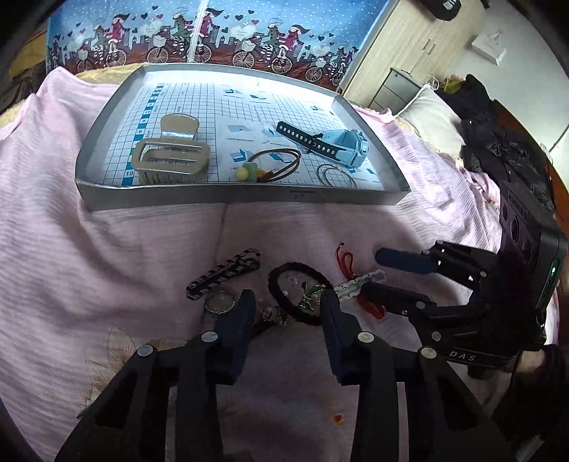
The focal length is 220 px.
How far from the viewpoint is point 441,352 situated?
9.3cm

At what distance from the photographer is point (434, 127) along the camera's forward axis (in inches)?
25.08

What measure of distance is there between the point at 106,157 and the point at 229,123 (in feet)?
0.457

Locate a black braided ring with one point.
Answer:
(284, 302)

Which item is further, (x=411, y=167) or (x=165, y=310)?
(x=411, y=167)

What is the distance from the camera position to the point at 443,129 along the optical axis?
62.7 centimetres

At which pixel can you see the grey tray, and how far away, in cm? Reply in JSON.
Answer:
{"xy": [227, 198], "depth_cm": 16.4}

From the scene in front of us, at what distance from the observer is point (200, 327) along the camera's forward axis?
0.118m

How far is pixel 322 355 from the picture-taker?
4.39 inches

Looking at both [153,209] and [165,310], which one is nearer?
[165,310]

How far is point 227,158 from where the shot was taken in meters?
0.193

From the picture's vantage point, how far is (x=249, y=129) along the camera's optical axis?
0.738 feet

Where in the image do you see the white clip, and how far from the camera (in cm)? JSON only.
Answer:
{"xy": [359, 282], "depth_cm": 17.1}

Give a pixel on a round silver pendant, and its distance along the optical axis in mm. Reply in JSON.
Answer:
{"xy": [221, 302], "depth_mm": 132}

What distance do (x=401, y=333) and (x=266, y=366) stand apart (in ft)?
0.379

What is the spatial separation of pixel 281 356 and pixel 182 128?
0.568 feet

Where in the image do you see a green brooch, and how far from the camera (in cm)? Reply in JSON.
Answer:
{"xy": [309, 295], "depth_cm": 14.4}

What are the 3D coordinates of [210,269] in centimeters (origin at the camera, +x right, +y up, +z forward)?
(-5.1, -2.0, 14.1)

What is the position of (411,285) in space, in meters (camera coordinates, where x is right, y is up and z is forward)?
(0.128, -0.046, 0.192)

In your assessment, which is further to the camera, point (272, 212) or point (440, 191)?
point (440, 191)

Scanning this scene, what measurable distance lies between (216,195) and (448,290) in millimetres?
273

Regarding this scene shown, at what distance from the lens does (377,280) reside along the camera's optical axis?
176 mm

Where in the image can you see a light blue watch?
(341, 141)
